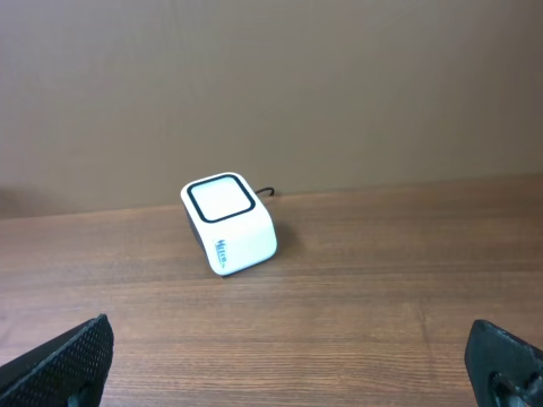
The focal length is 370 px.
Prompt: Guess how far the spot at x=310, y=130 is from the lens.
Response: ~23.2 inches

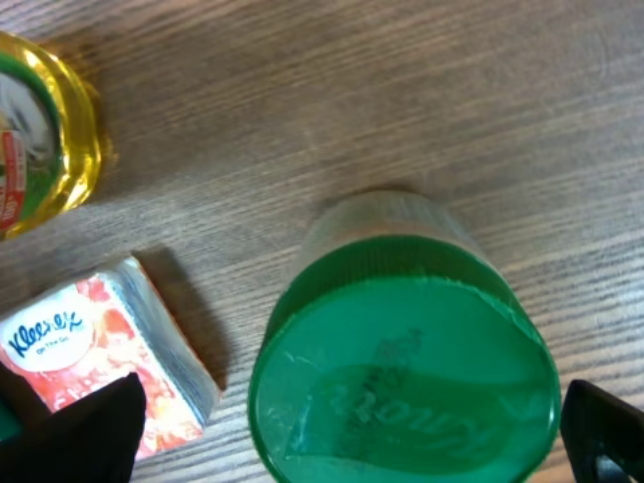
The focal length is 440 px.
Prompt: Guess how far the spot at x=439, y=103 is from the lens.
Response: ~5.8 inches

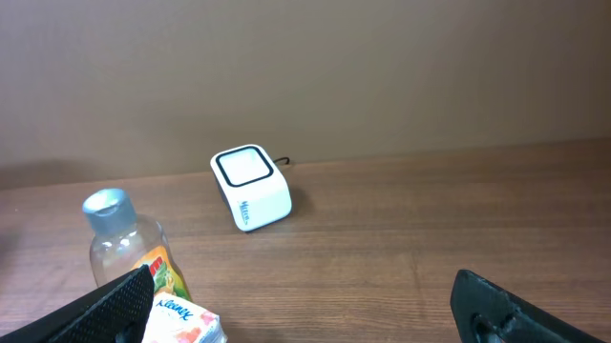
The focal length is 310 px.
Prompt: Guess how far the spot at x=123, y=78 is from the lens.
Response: ~23.4 inches

